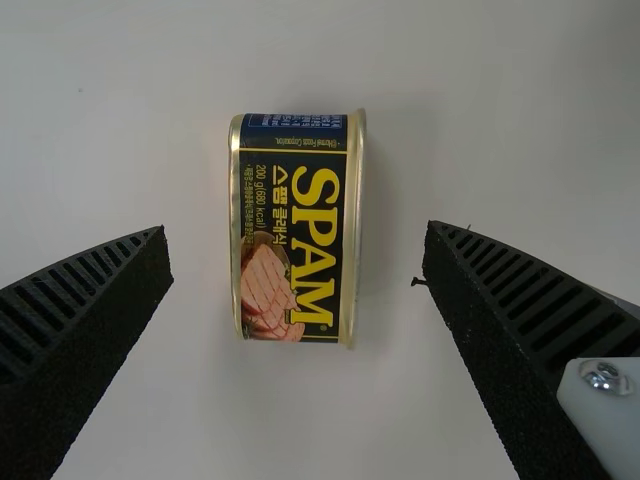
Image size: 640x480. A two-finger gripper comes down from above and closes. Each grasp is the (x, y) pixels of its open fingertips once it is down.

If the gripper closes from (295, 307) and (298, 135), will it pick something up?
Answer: No

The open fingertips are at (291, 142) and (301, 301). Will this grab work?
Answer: No

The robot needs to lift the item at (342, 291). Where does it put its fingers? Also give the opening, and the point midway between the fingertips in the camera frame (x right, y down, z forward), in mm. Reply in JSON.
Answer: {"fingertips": [[215, 222], [376, 227]], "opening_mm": 74, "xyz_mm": [-11, -7, 181]}

